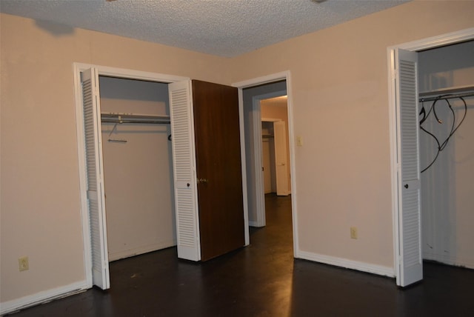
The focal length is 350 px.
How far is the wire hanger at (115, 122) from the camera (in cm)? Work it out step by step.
Edge pixels: (114, 114), (114, 142)
Actual span: about 35.2 cm
Apparent span = 142 - 114 = 28 px
Depth = focal length * actual span / apparent span = 350 * 35.2 / 28 = 440.0 cm
